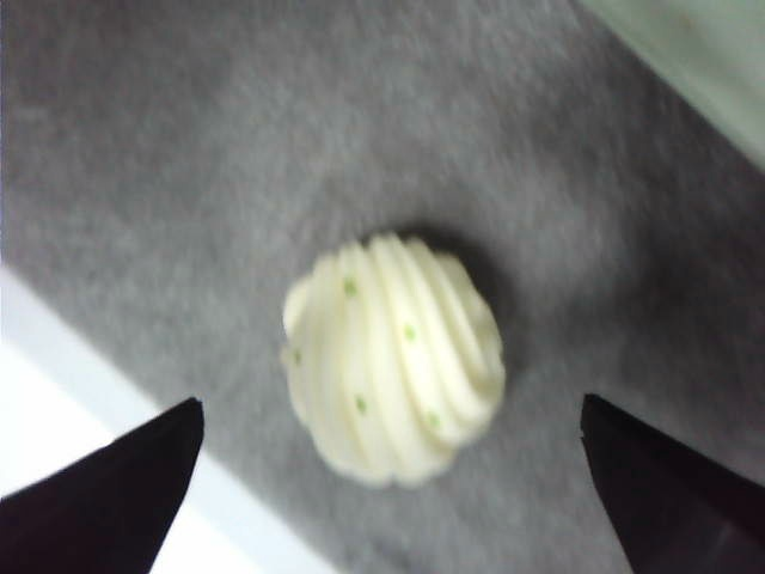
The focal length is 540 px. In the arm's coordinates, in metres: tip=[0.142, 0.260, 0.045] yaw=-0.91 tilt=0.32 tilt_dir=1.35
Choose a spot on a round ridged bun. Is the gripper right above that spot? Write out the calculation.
Round ridged bun: pixel (395, 360)
Spot straight below the gripper: (396, 414)
Error right in the picture ≈ 0.000 m
Error up in the picture ≈ 0.014 m
Picture right, in the arm's axes = (cos(yaw), sin(yaw)) = (cos(-0.91), sin(-0.91)) = (0.614, -0.790)
Picture up, in the arm's axes = (-sin(yaw), cos(yaw)) = (0.790, 0.614)
Move = error right × picture right + error up × picture up = 0.000 × (0.614, -0.790) + 0.014 × (0.790, 0.614) = (0.011, 0.009) m
Target = tip + move = (0.142, 0.260) + (0.011, 0.009) = (0.153, 0.269) m
Distance to move = √(0.011² + 0.009²) = 0.014 m
Lined up (within 0.02 m)? 0.014 < 0.02, so yes
